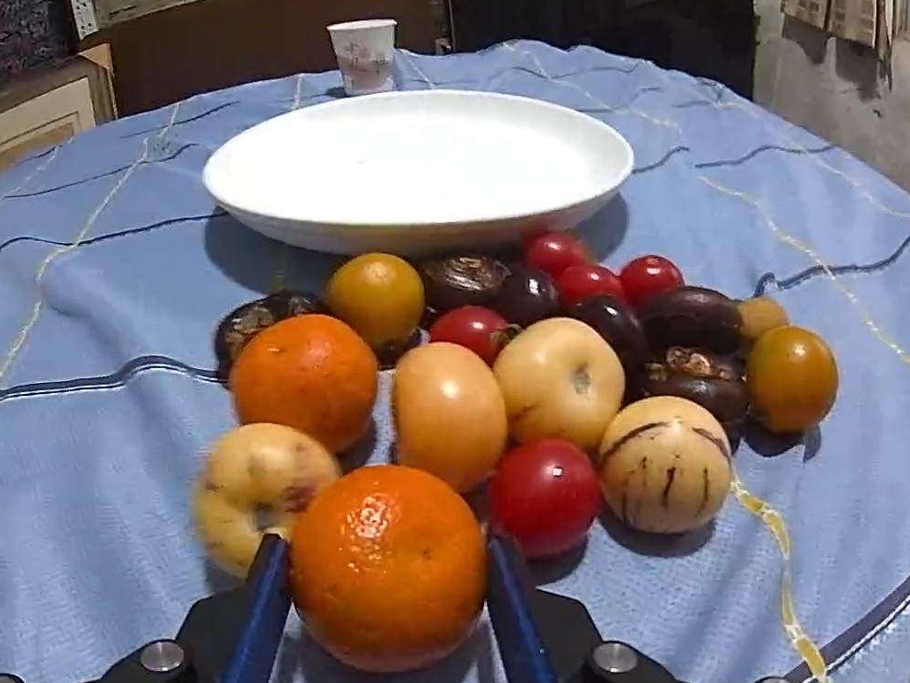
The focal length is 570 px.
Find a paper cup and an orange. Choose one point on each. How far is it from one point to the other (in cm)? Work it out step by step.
Paper cup: at (361, 42), depth ≈ 50.0 cm
Orange: at (386, 545), depth ≈ 10.9 cm
Difference in the image plane ≈ 41.0 cm
Depth difference = 50.0 - 10.9 = 39.1 cm
Straight-line distance = √(difference in the image plane² + depth difference²) = √(41.0² + 39.1²) = 56.7 cm
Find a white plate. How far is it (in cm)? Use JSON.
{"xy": [402, 171], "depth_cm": 34.0}
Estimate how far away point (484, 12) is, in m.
1.13
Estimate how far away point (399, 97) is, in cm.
39.6
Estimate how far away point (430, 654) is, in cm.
11.0
